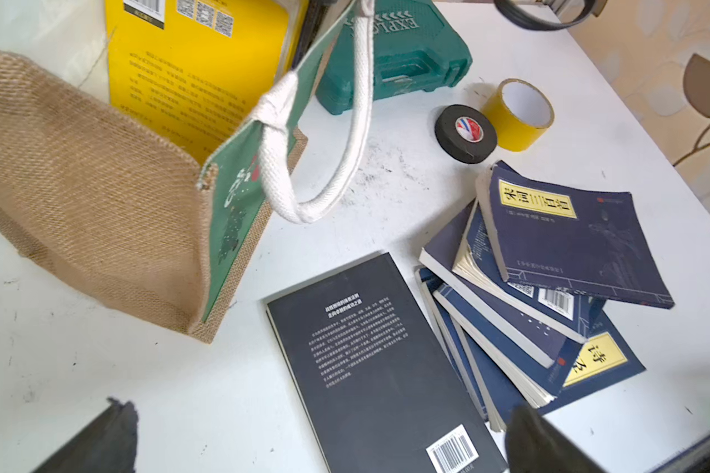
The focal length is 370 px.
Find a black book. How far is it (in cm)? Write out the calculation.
Position in the image: (406, 442)
Opposite edges: (316, 434), (453, 373)
Size in pixels = √((453 − 316)² + (434 − 373)²) = 150 px
Physical size ≈ 14.0 cm
Distance from the camera = focal length × physical size ÷ size in pixels = 370 × 14.0 ÷ 150 = 34.5 cm
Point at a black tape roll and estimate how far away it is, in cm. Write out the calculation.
Position in the image: (465, 135)
Opposite edges: (440, 113), (489, 153)
Size in pixels = √((489 − 440)² + (153 − 113)²) = 63 px
Physical size ≈ 8.4 cm
Distance from the camera = focal length × physical size ÷ size in pixels = 370 × 8.4 ÷ 63 = 49.3 cm
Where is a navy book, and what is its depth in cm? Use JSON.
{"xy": [565, 234], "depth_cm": 39.6}
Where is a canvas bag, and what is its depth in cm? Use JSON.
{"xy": [143, 225], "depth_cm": 18.1}
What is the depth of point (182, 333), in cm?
33.1
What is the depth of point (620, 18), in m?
0.722
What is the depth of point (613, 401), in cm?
40.1
